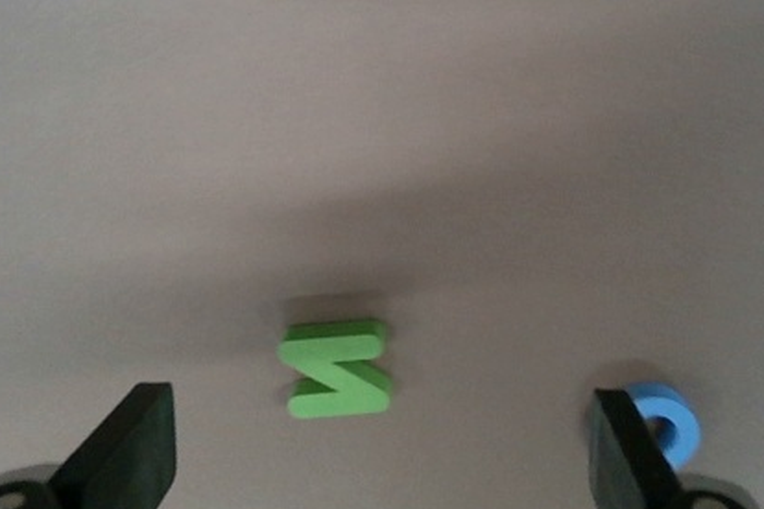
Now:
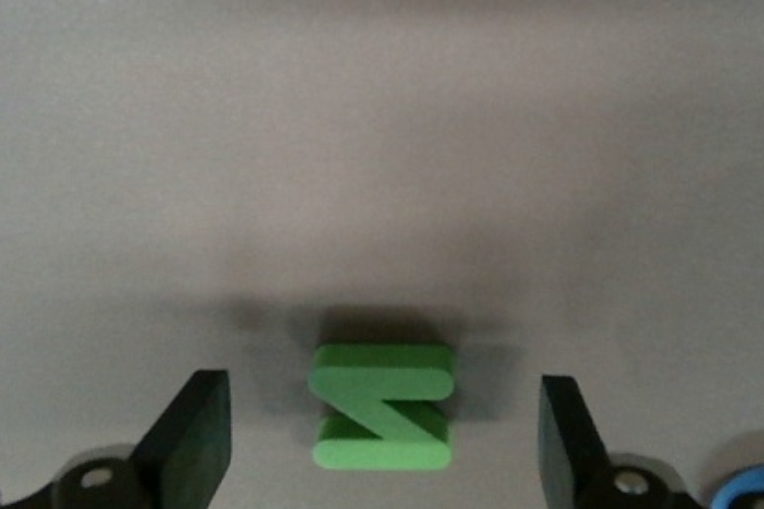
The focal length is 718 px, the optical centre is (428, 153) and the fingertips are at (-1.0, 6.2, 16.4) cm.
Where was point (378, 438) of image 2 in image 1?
[334, 391]
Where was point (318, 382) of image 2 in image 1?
[283, 352]
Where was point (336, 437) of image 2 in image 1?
[302, 394]
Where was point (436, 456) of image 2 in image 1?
[378, 401]
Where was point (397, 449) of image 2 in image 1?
[349, 398]
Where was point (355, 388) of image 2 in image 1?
[311, 354]
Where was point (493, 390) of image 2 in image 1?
[415, 345]
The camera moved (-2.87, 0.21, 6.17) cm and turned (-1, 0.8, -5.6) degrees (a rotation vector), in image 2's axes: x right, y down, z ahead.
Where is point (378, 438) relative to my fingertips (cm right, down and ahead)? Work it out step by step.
In image 1: (334, 391)
Lens distortion: small
With the camera's turn undone = (334, 391) rotated by (1, -0.8, 5.6) degrees = (302, 367)
Parallax in x = 302 - 378 = -76 px
Pixels from centre = 302 - 428 = -126 px
Depth = (focal length · move right - pixels from centre · move ahead) / parallax = (718 · (-2.87) - (-126) · 6.17) / (-76) = (-2060.66 - (-777.42)) / (-76) = -1283.24 / (-76) = 16.9 cm
Right of the camera = (x - centre x) · depth / focal length = (378 - 428) · 16.9 / 718 = -1.2 cm
Down from the camera = (y - centre y) · depth / focal length = (438 - 153) · 16.9 / 718 = 6.7 cm
From the fingertips = (right, down, depth) - fingertips = (-1.2, 6.7, 16.9) - (-1.0, 6.2, 16.4) = (-0.2, 0.5, 0.5) cm
If I closed now, would that point be between the fingertips? yes
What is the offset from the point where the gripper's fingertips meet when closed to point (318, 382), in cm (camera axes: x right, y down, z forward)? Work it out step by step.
In image 1: (283, 352)
Lens distortion: small
With the camera's turn undone = (283, 352) rotated by (1, -0.8, 5.6) degrees = (255, 324)
Parallax in x = 255 - 318 = -63 px
Pixels from centre = 255 - 428 = -173 px
Depth = (focal length · move right - pixels from centre · move ahead) / parallax = (718 · (-2.87) - (-173) · 6.17) / (-63) = (-2060.66 - (-1067.41)) / (-63) = -993.25 / (-63) = 15.8 cm
Right of the camera = (x - centre x) · depth / focal length = (318 - 428) · 15.8 / 718 = -2.4 cm
Down from the camera = (y - centre y) · depth / focal length = (382 - 153) · 15.8 / 718 = 5.0 cm
From the fingertips = (right, down, depth) - fingertips = (-2.4, 5.0, 15.8) - (-1.0, 6.2, 16.4) = (-1.4, -1.2, -0.6) cm
If I closed now, would that point be between the fingertips? maybe
